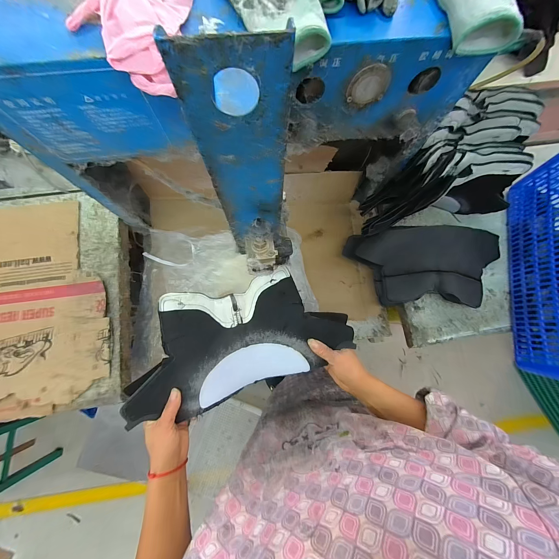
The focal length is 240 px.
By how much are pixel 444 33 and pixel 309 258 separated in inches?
18.96

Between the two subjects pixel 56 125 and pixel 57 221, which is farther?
pixel 57 221

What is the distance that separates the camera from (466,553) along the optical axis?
146mm

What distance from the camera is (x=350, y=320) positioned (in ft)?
2.16

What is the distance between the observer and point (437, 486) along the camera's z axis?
0.19m

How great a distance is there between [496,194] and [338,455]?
27.34 inches

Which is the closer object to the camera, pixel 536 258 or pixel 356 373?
pixel 356 373

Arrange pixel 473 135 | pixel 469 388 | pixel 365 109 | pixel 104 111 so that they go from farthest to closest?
pixel 469 388, pixel 473 135, pixel 365 109, pixel 104 111

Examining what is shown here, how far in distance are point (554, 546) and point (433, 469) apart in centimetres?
7.2

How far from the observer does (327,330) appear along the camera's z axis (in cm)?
41.0

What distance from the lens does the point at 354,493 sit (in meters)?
0.20

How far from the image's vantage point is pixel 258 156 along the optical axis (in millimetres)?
168

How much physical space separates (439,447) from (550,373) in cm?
50.7

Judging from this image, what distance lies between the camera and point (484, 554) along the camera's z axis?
14.4 cm

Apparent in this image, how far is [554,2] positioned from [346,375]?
1.08 meters

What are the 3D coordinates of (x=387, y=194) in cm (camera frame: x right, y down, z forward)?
(25.5, -20.0, 56.1)

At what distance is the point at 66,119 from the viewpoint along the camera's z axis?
12.82 inches

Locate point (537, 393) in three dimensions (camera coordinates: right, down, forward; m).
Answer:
(1.316, 0.583, 1.213)

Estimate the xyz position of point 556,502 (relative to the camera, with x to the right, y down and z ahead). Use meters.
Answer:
(0.189, 0.153, 0.162)

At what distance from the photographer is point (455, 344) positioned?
1.20 m

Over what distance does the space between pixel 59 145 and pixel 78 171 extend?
58 mm

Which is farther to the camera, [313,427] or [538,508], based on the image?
[313,427]

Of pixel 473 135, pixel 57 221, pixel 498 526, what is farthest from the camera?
pixel 57 221
